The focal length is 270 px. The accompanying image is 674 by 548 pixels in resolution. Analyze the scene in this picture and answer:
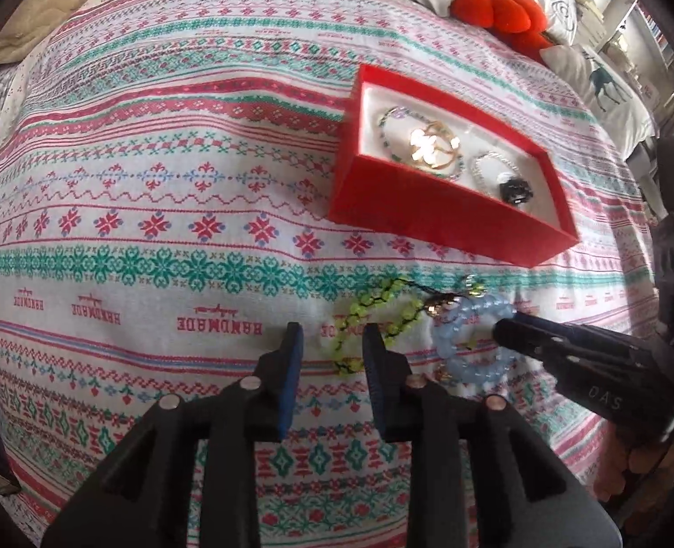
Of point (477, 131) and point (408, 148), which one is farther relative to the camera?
point (477, 131)

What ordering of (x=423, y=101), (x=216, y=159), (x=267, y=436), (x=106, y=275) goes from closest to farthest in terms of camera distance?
1. (x=267, y=436)
2. (x=106, y=275)
3. (x=216, y=159)
4. (x=423, y=101)

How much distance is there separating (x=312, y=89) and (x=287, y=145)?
0.065m

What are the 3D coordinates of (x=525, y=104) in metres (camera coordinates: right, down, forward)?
(0.300, -0.263, 0.287)

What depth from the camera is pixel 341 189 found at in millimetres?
128

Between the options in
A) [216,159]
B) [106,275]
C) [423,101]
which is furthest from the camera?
[423,101]

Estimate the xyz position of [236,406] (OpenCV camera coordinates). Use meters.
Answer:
(-0.028, 0.037, 0.066)

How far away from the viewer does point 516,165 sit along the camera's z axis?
170 mm

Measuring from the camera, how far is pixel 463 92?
247mm

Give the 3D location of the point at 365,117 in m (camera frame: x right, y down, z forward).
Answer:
(0.017, -0.091, 0.139)

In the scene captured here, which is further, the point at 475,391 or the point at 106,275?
the point at 475,391

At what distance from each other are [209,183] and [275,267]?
59 mm

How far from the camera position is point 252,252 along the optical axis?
0.408 feet

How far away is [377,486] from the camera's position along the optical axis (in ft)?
0.343

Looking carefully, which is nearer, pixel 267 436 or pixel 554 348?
pixel 267 436

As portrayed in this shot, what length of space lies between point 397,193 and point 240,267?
0.083 meters

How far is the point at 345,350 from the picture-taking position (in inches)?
5.19

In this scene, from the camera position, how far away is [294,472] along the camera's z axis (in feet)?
0.334

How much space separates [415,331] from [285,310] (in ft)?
0.238

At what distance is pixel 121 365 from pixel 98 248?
0.059m

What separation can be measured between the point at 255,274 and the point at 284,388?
6.1 centimetres

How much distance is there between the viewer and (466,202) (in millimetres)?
124

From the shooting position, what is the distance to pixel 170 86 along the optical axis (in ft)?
0.467
